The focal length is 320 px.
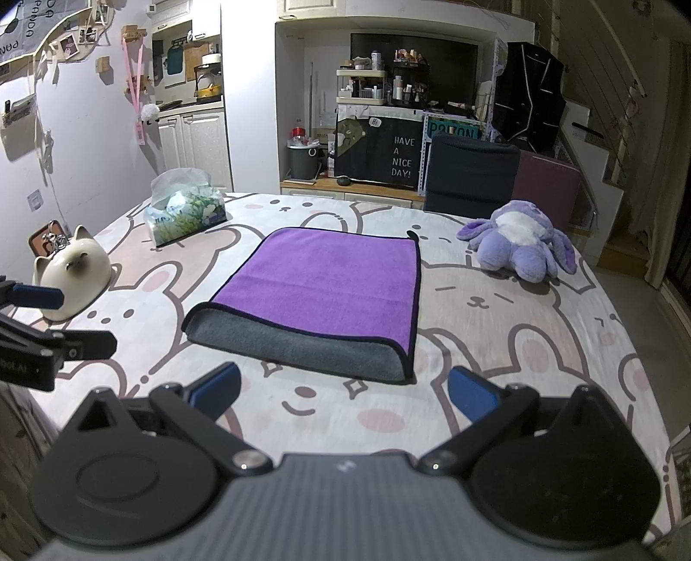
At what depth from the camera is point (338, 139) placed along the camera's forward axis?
2.130m

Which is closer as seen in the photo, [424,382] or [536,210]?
[424,382]

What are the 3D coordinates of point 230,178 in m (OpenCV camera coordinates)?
(-0.947, -0.947, 2.414)

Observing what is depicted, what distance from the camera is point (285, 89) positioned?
1978 millimetres

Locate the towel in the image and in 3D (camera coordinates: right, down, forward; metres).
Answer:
(323,285), at (-0.033, -0.012, 0.490)

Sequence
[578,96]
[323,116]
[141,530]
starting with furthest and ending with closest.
1. [323,116]
2. [578,96]
3. [141,530]

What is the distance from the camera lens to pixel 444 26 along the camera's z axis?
1.439 meters

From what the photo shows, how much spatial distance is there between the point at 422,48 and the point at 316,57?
0.831 meters

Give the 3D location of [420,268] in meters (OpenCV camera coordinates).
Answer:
(0.128, -0.043, 0.538)

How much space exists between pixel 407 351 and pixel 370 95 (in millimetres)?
2085

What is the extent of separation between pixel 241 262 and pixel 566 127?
2.164 metres

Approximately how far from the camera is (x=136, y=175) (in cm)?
104.8

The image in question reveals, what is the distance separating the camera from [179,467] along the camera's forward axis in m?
0.049

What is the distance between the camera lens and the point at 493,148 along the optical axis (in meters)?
1.105

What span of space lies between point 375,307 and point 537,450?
404 millimetres

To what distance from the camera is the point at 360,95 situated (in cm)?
191.3

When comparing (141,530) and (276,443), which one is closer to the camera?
(141,530)

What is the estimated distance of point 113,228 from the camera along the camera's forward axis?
66.9 cm
